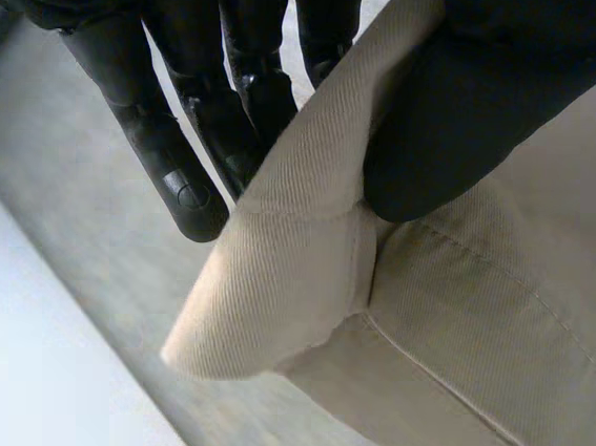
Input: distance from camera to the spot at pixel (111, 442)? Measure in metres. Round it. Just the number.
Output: 0.64
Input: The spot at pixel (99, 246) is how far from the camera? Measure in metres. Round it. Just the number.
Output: 0.83
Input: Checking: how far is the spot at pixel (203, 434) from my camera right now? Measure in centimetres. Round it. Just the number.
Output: 64
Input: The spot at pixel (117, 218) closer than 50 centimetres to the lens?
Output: nope
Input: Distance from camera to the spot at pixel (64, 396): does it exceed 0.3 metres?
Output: yep
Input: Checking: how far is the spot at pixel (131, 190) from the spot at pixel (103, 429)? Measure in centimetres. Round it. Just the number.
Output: 43
